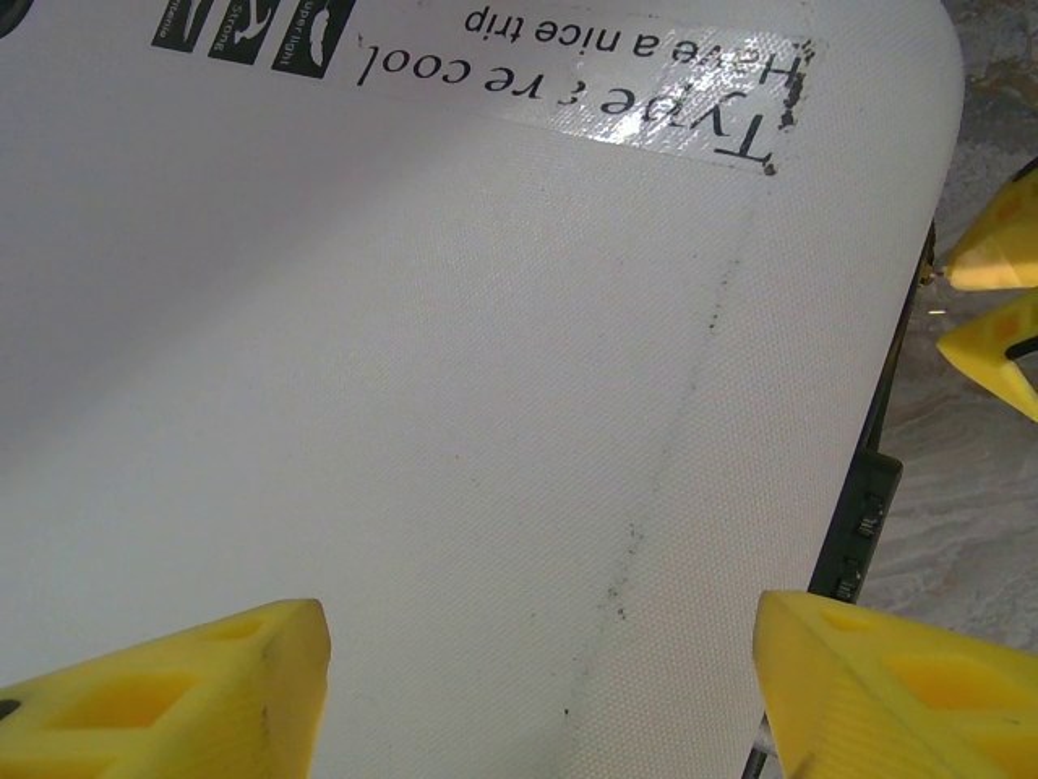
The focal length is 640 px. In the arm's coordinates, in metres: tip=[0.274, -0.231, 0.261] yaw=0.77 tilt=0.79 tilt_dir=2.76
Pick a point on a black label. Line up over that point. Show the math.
Black label: at (300, 52)
Going straight down, the gripper lands at: (624, 608)
Error right in the picture ≈ -0.085 m
Error up in the picture ≈ 0.154 m
Picture right, in the arm's axes = (cos(yaw), sin(yaw)) = (cos(0.77), sin(0.77)) = (0.718, 0.696)
Picture up, in the arm's axes = (-sin(yaw), cos(yaw)) = (-0.696, 0.718)
Move = error right × picture right + error up × picture up = -0.085 × (0.718, 0.696) + 0.154 × (-0.696, 0.718) = (-0.168, 0.051) m
New position = tip + move = (0.274, -0.231) + (-0.168, 0.051) = (0.106, -0.180) m
Distance to move = √((-0.168)² + 0.051²) = 0.176 m
Lined up before the move (within 0.02 m)? 0.176 ≥ 0.02, so no
